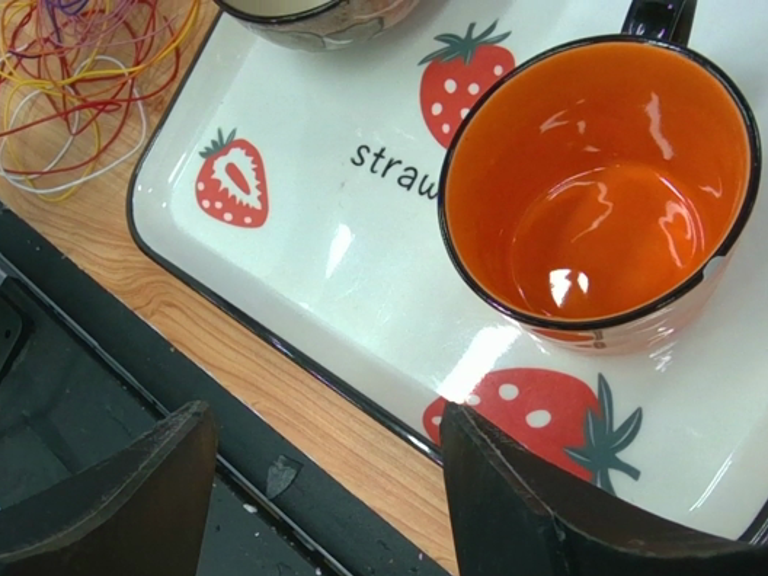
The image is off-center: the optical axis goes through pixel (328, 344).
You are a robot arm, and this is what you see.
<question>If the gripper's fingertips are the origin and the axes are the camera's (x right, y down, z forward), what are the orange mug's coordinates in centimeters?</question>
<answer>(11.1, -9.1, 9.9)</answer>
